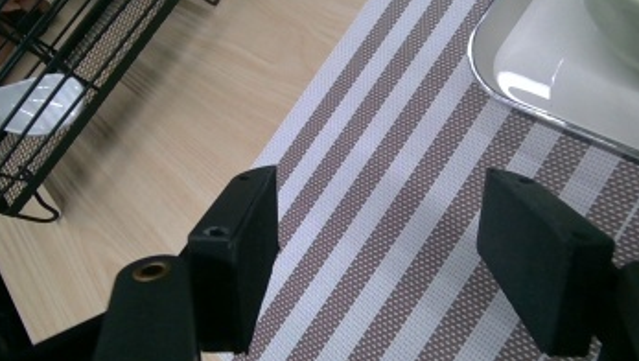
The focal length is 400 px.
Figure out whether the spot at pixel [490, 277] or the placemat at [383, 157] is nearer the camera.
the spot at pixel [490, 277]
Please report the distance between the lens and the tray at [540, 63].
168 millimetres
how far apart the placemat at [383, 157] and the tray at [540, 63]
80 millimetres
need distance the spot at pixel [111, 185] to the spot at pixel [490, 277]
245 millimetres
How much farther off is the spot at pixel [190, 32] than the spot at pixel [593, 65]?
139 millimetres
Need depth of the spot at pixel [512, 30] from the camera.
178 millimetres
